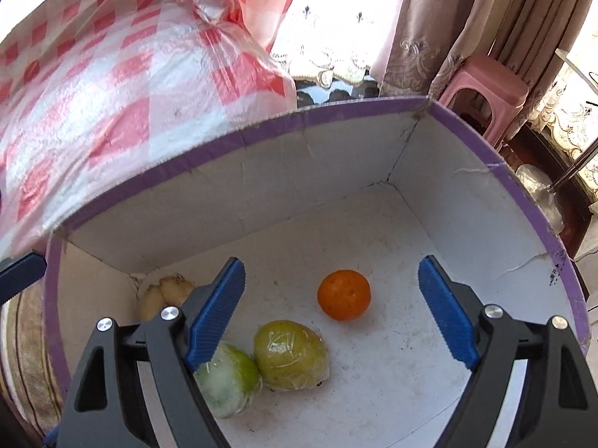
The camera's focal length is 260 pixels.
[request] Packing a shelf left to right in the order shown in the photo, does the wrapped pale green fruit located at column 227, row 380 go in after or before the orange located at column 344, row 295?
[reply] before
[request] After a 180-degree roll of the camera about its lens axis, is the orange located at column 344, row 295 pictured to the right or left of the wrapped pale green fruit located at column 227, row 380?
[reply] left
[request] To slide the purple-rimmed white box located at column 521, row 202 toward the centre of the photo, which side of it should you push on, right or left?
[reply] right
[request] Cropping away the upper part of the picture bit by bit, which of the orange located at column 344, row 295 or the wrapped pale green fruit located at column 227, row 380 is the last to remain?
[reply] the wrapped pale green fruit
